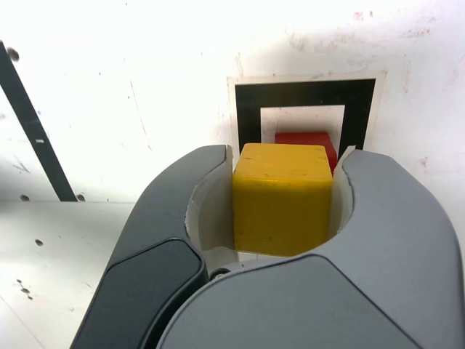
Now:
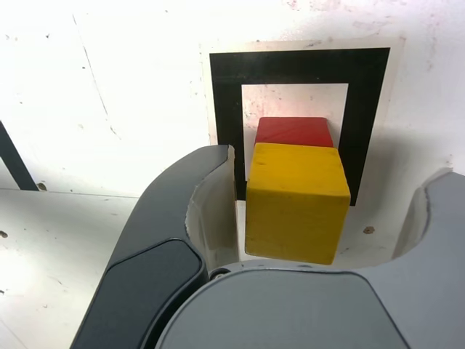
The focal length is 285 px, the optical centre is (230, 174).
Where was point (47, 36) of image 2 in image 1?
[100, 74]
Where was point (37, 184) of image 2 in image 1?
[76, 195]
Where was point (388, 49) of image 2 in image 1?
[374, 79]
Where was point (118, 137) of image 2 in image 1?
[153, 152]
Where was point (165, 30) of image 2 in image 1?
[199, 67]
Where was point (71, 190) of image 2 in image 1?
[107, 200]
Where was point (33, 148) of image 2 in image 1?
[75, 165]
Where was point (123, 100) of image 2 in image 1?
[160, 122]
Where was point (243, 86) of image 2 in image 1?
[261, 108]
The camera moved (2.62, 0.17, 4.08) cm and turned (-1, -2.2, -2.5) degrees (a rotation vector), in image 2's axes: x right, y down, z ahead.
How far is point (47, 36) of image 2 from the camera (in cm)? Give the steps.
Match in image 1: (100, 74)
Lens distortion: small
Corrected for the turn = (100, 74) rotated by (1, 2.2, 2.5) degrees = (117, 65)
Disparity in x = 117 - 47 = 70 px
Pixels from centre = 117 - 230 = -113 px
Depth = (focal length * move right - pixels from centre * move ahead) / disparity = (285 * 2.62 - (-113) * 4.08) / 70 = (746.7 - (-461.04)) / 70 = 1207.74 / 70 = 17.3 cm
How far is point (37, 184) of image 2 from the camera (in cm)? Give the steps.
Match in image 1: (76, 195)
Lens distortion: small
Corrected for the turn = (76, 195) rotated by (1, 2.2, 2.5) degrees = (89, 183)
Disparity in x = 89 - 37 = 52 px
Pixels from centre = 89 - 230 = -141 px
Depth = (focal length * move right - pixels from centre * move ahead) / disparity = (285 * 2.62 - (-141) * 4.08) / 52 = (746.7 - (-575.28)) / 52 = 1321.98 / 52 = 25.4 cm
